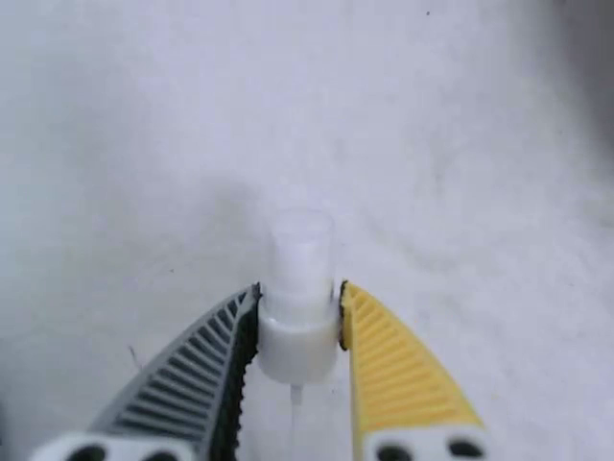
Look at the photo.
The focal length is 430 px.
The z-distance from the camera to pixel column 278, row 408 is 193 mm.
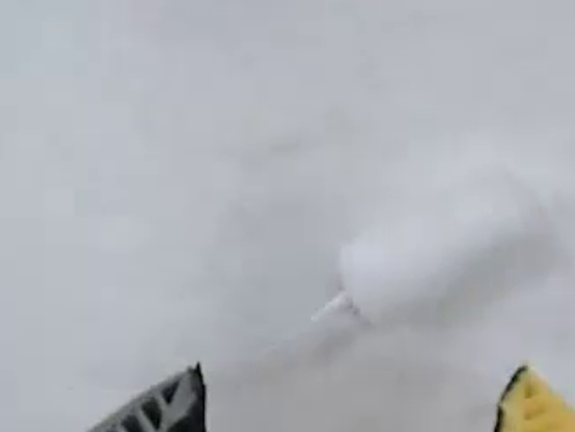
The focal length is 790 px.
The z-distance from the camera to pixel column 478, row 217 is 188 mm.
